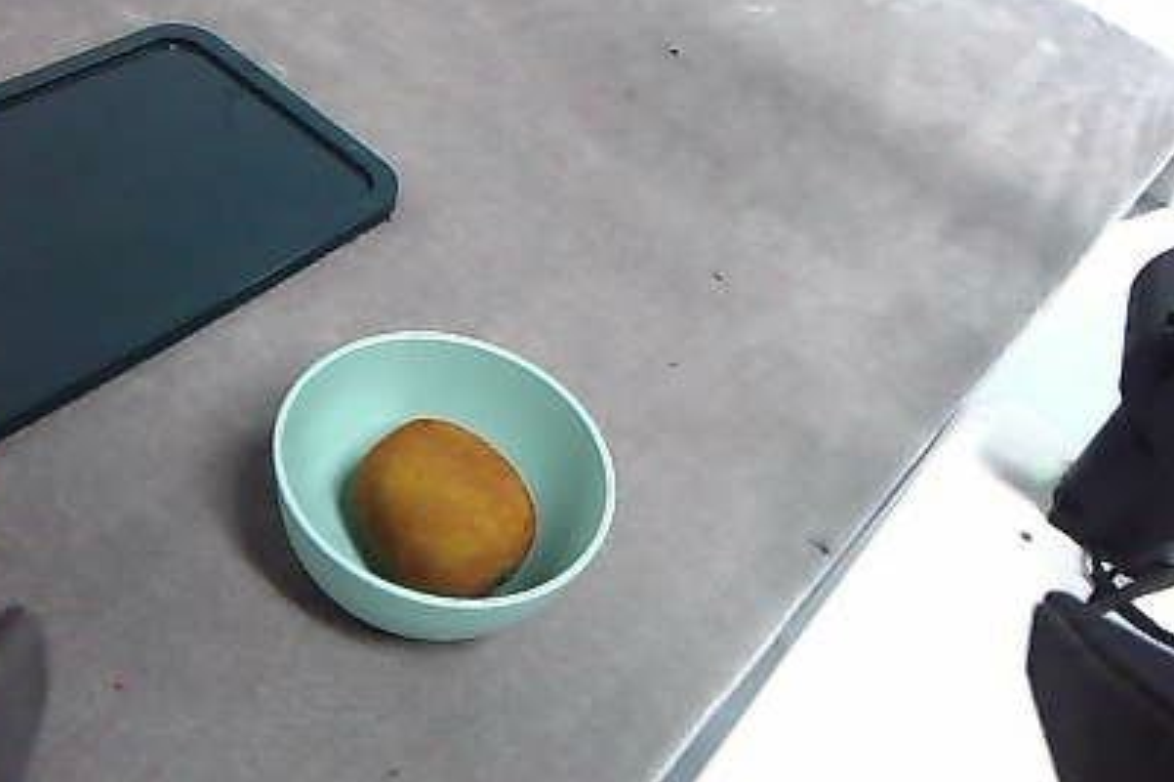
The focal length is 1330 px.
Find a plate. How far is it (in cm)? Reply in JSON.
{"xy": [65, 218], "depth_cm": 56.6}
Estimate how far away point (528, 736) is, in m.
0.456
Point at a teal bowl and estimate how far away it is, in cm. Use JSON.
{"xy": [323, 493], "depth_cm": 48.7}
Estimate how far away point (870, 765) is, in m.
0.488
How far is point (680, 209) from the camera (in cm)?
69.1
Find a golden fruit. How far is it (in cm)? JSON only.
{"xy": [440, 505], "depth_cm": 45.9}
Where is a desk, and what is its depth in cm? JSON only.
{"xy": [753, 144], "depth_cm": 75.2}
